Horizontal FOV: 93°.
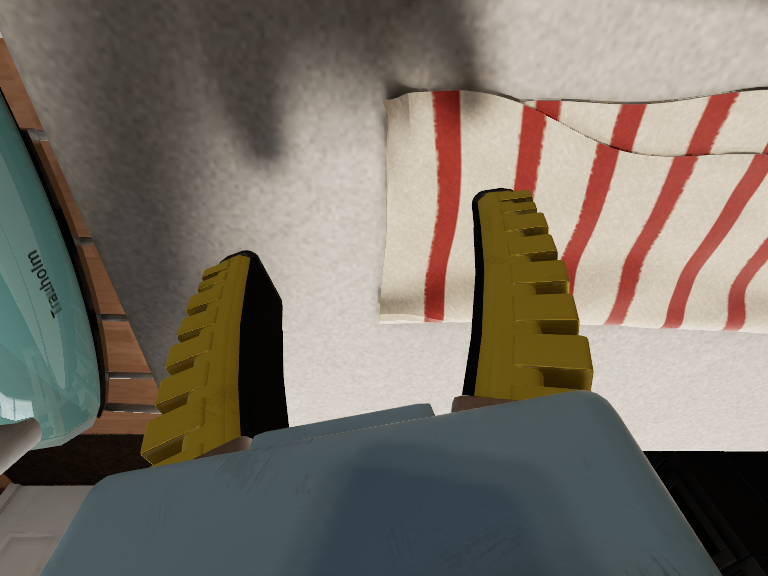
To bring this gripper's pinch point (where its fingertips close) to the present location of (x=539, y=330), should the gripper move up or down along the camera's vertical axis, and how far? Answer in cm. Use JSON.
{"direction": "down", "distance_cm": 2.0}

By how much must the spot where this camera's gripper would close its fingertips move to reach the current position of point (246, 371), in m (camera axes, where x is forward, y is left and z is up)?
(-0.053, 0.027, -0.032)

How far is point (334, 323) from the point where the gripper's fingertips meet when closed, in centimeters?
13.2

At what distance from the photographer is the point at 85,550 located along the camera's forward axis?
0.156 ft

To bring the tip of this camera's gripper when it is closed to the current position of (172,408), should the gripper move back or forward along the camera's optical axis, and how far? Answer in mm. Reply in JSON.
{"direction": "back", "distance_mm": 56}

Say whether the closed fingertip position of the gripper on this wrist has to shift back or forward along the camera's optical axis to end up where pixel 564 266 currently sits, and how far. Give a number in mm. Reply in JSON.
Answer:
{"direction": "back", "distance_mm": 55}

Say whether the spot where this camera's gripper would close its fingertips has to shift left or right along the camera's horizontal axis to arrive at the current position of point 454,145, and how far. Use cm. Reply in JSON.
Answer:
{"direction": "right", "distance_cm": 4.3}

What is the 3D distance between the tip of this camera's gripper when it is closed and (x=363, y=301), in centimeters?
11.4

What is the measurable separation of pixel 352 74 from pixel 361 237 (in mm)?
87

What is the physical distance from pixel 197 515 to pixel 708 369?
404 millimetres

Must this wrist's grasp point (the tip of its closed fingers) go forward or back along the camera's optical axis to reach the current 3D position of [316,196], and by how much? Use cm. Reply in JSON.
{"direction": "forward", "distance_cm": 6.6}

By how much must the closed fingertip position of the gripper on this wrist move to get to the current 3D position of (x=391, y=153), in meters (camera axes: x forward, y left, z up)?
(0.043, -0.010, 0.057)

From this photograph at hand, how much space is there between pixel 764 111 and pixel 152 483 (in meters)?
0.29

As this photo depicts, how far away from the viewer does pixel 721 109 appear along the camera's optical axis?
7.33 inches

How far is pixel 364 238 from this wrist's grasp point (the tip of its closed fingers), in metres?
0.09

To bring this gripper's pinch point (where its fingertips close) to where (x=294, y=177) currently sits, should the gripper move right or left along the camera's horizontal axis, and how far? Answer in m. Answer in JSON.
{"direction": "left", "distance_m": 0.044}

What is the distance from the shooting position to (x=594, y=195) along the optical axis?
0.21 m

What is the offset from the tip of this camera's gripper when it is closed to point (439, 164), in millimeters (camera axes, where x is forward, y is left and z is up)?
(56, -36, 56)

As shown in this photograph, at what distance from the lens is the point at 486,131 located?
0.19 metres

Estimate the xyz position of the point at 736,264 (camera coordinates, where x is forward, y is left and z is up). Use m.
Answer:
(0.244, -0.239, 0.016)
